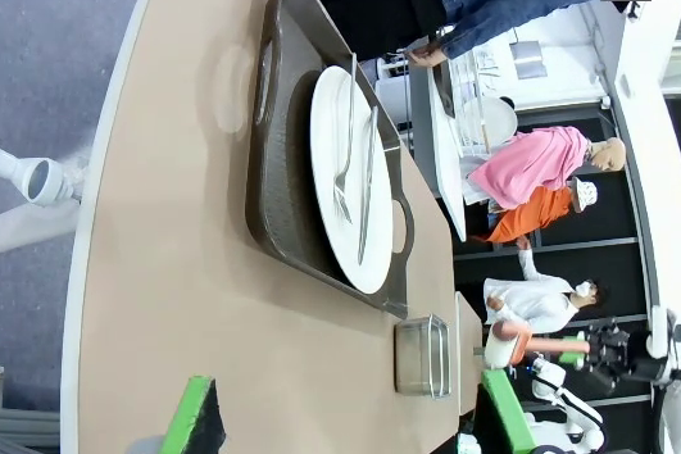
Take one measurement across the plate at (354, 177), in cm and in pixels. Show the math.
Physical size ≈ 24.7 cm
Edges: (334, 66), (369, 293)
Size in pixels = √((369 − 334)² + (293 − 66)²) = 230 px
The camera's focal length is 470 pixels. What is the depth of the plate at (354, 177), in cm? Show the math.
Depth = focal length × physical size ÷ size in pixels = 470 × 24.7 ÷ 230 = 50.5 cm
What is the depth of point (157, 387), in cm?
23.2
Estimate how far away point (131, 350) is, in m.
0.22
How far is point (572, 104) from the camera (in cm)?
393.4
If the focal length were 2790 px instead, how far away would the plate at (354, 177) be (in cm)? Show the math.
Depth = focal length × physical size ÷ size in pixels = 2790 × 24.7 ÷ 230 = 299.6 cm
